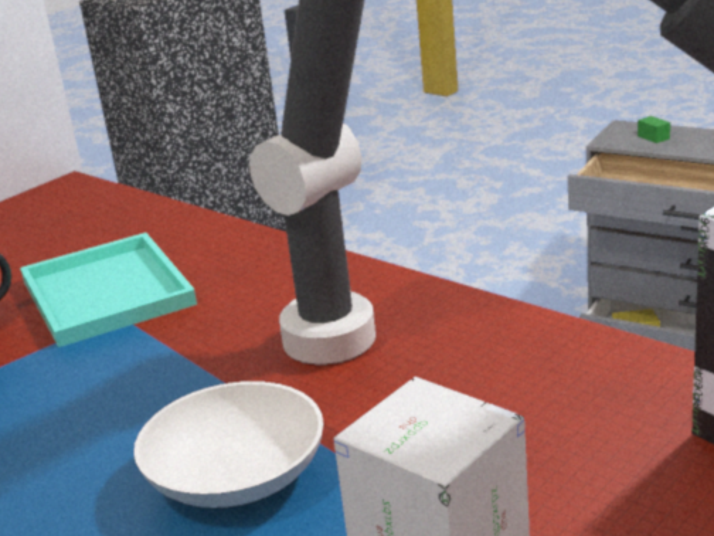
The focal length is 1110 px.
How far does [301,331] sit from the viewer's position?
1.000 meters

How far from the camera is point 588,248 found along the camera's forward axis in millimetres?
2312

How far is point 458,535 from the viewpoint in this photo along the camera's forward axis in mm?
555

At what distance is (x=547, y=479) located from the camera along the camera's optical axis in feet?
2.721

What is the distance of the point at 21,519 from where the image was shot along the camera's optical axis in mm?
855

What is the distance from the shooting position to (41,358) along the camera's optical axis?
3.529 feet

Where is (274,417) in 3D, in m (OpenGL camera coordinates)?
(-0.068, -0.122, -0.915)

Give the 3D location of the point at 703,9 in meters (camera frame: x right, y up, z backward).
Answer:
(0.178, 0.133, -0.566)

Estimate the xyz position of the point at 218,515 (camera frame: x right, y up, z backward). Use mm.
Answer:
(-103, -184, -834)

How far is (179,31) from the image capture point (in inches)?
88.39

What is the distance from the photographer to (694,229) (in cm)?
211.6

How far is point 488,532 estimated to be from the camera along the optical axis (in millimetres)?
578
